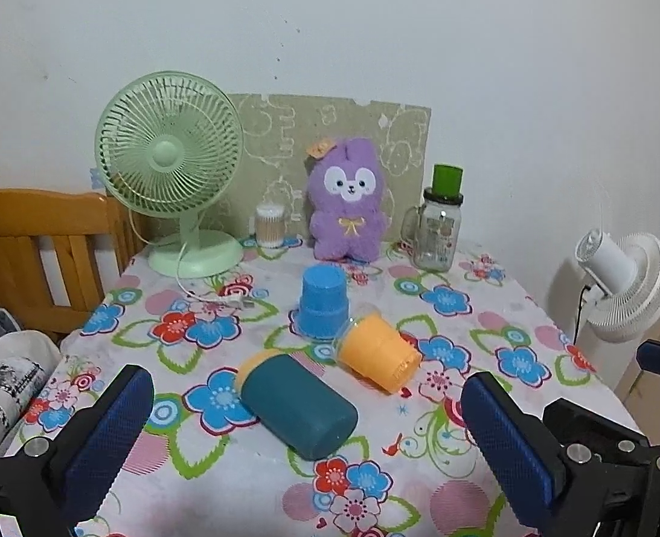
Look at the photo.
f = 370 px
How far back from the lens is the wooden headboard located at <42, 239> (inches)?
26.2
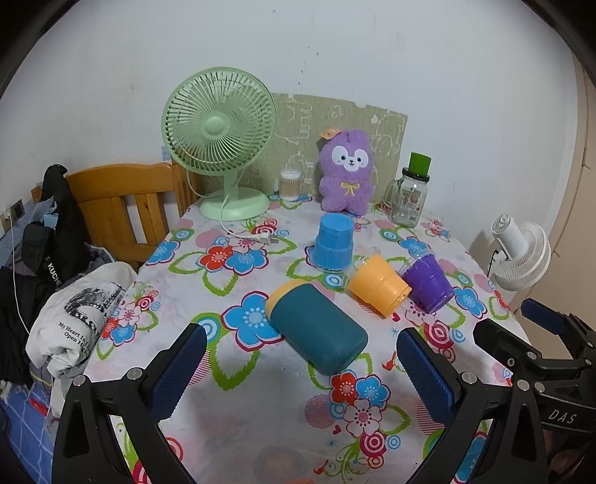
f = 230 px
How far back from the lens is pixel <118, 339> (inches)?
8.6
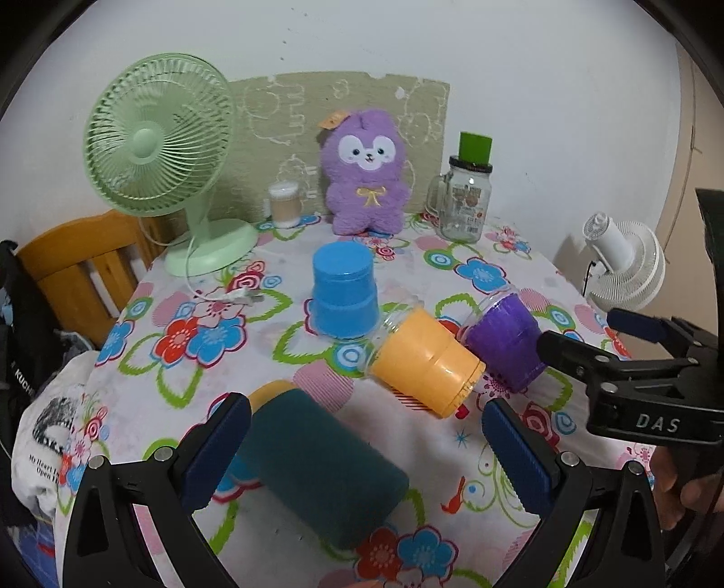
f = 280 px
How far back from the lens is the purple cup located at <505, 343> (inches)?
8.4
